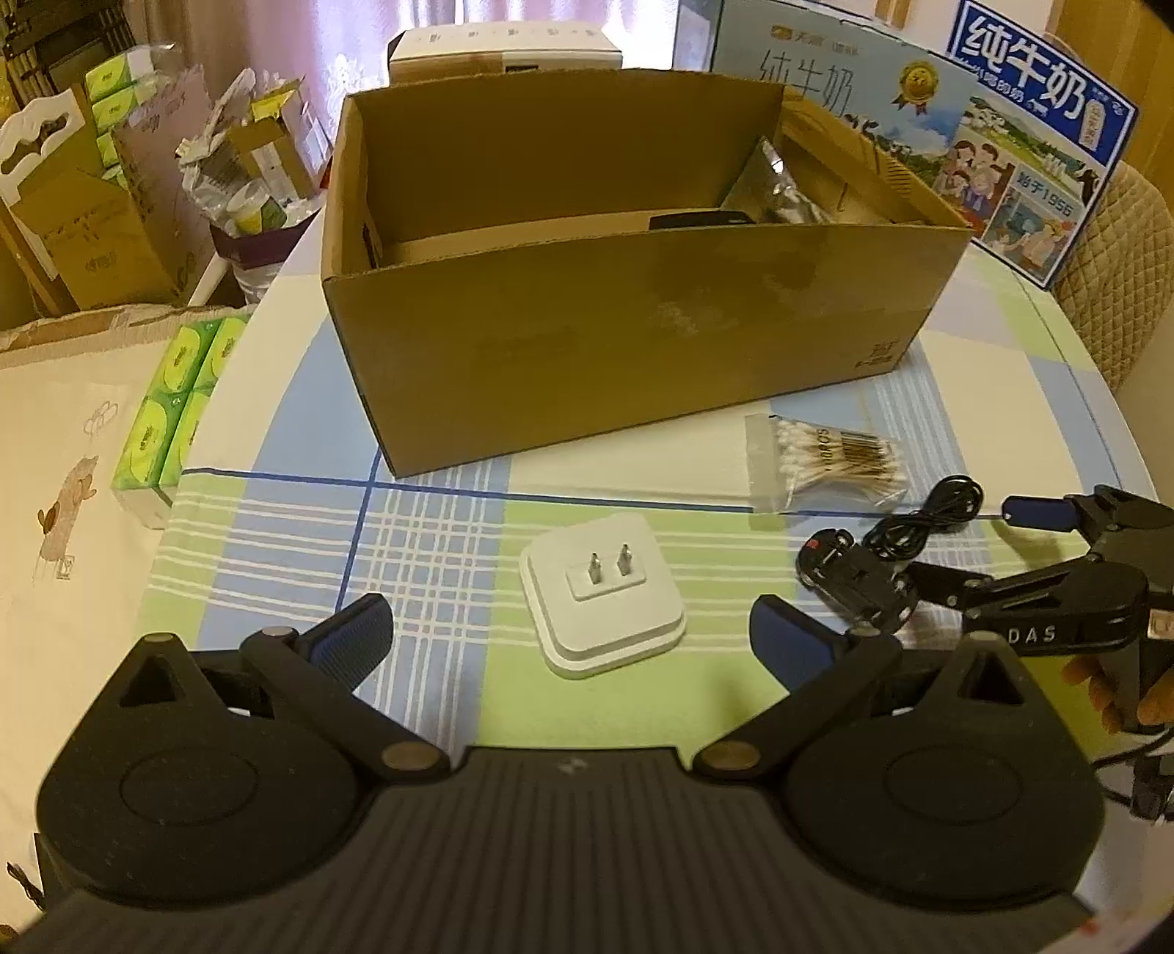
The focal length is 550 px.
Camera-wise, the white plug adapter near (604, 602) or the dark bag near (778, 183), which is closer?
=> white plug adapter
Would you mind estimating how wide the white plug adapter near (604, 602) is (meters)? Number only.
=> 0.062
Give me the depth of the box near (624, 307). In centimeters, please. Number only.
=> 21.7
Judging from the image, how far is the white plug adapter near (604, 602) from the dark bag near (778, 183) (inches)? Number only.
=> 12.3
